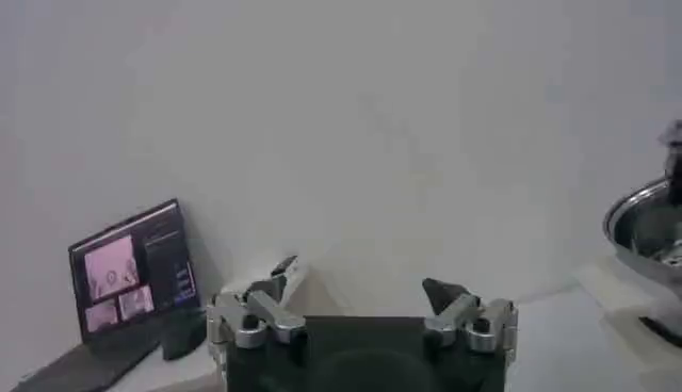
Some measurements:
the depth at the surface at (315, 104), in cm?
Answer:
71.0 cm
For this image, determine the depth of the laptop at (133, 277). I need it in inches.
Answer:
33.7 in
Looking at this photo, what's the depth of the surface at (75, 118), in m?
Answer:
0.883 m
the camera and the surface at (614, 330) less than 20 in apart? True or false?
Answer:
true
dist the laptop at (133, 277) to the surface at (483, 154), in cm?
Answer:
84.3 cm
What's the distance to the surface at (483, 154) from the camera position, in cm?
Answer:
63.8 cm
